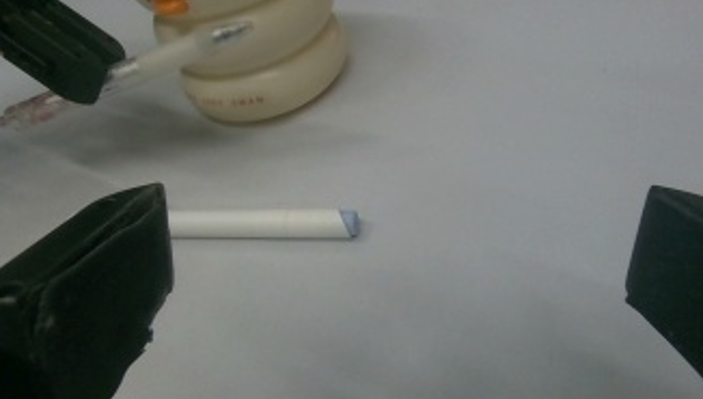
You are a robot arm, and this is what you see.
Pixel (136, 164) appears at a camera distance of 11 inches.
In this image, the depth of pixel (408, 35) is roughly 12 inches.
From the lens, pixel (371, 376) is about 6 inches away.
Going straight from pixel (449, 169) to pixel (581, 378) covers 4 inches.
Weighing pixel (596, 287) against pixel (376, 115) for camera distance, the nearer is pixel (596, 287).
